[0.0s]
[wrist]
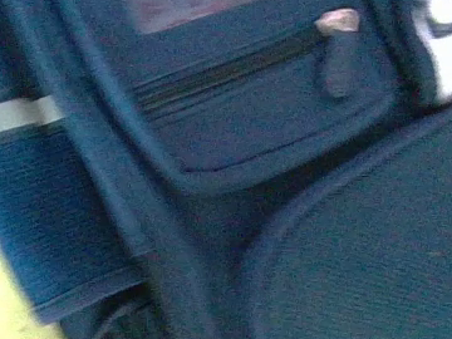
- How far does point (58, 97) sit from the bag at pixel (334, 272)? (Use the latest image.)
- Around 12.3 centimeters
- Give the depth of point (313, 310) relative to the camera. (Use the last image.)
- Around 18.3 centimeters
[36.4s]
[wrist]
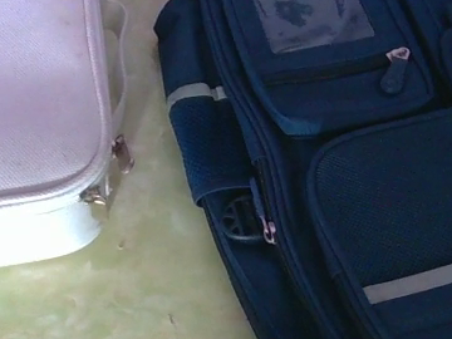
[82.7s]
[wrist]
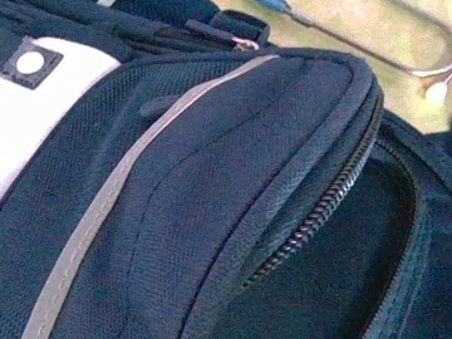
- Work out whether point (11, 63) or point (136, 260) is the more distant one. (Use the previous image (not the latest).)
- Point (136, 260)
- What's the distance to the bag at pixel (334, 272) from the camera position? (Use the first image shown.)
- Around 19.0 centimeters
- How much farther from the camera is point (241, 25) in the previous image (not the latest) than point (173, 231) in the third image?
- 26.3 centimeters
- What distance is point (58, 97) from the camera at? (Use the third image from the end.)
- Around 17.8 centimeters
